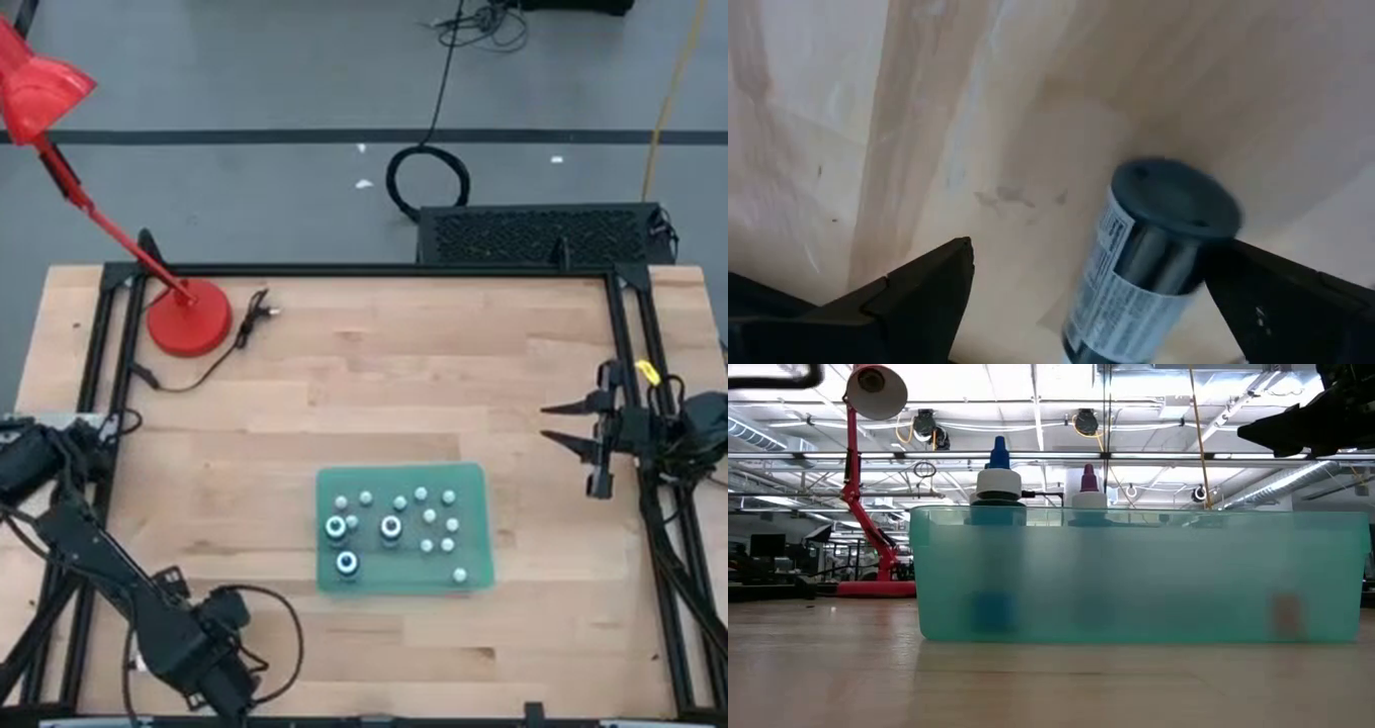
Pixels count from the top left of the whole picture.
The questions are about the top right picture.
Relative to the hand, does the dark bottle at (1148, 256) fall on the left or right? right
